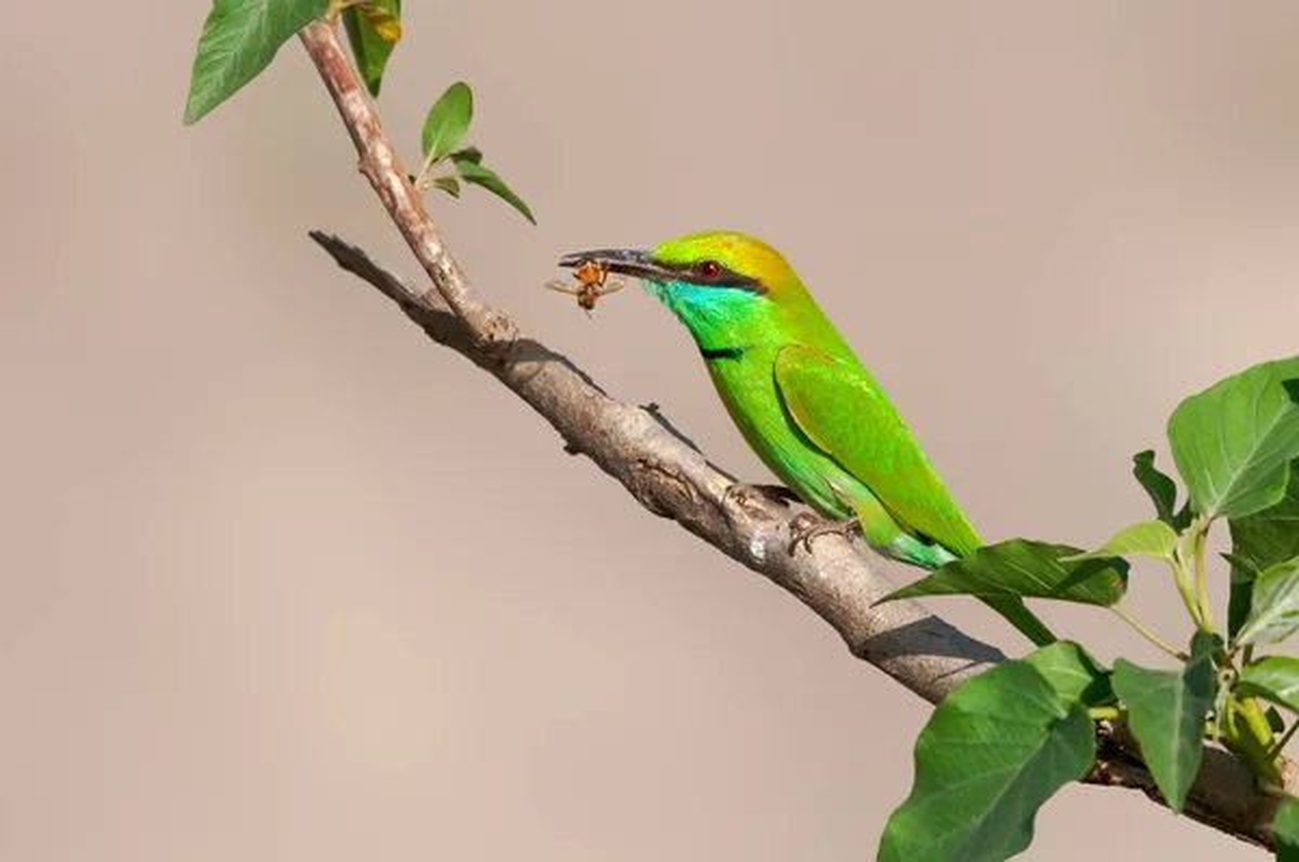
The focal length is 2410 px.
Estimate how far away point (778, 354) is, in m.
0.78
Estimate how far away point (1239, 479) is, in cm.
46.8
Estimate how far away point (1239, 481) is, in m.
0.47
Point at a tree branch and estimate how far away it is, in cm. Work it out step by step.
Position in the image: (700, 481)
Edges: (302, 40), (1271, 845)
Size in the image = sqrt((1271 - 302)**2 + (845 - 40)**2) = 1260 px
Real size ~ 29.4 cm
Distance from the camera = focal length * real size / size in the image = 2410 * 29.4 / 1260 = 56.2 cm
